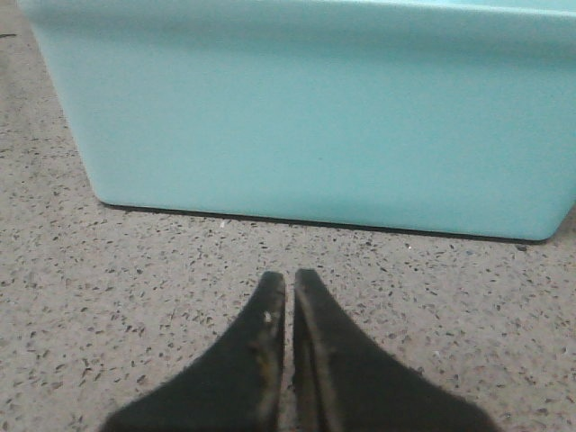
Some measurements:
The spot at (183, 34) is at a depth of 16.0 cm.
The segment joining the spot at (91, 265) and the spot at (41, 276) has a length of 1.9 cm.
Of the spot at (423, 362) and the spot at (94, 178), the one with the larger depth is the spot at (94, 178).
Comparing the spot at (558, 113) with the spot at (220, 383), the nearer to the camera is the spot at (220, 383).
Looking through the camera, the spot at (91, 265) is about 19.1 cm away.
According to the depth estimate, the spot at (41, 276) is 18.6 cm from the camera.
